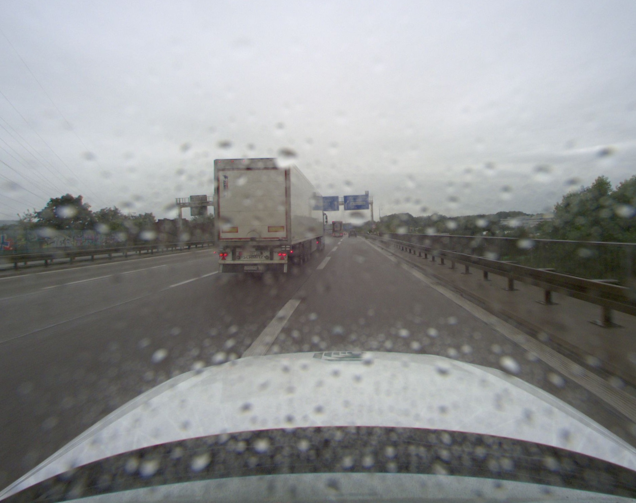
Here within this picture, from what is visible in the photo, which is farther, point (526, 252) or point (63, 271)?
point (63, 271)

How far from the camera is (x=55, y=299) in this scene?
8414 mm

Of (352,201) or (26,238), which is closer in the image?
(26,238)

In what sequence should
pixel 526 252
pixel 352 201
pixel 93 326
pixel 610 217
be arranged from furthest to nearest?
pixel 352 201, pixel 610 217, pixel 526 252, pixel 93 326

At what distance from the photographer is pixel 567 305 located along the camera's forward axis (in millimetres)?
5463

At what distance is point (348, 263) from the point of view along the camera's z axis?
608 inches

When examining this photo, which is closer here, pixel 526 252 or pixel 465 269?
pixel 526 252

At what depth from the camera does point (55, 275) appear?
13448mm

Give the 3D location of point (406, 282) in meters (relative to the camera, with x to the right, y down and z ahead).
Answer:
(2.58, 0.86, 9.39)

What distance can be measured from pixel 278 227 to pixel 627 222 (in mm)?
32603

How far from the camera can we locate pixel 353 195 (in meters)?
76.6

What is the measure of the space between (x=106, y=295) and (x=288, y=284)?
4.69 metres

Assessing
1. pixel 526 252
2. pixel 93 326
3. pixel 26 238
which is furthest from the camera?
pixel 26 238

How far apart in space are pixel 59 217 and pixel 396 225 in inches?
1966

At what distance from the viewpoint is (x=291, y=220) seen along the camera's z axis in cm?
1026

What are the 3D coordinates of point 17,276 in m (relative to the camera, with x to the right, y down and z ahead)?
(-11.58, 0.92, 13.44)

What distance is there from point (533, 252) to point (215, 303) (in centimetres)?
750

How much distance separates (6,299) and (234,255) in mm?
5442

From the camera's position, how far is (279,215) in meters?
9.94

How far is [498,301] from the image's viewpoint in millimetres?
6081

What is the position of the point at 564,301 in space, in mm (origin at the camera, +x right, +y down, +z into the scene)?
(4445, 881, 5725)

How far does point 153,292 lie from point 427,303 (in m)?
6.99

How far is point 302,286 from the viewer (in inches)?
393
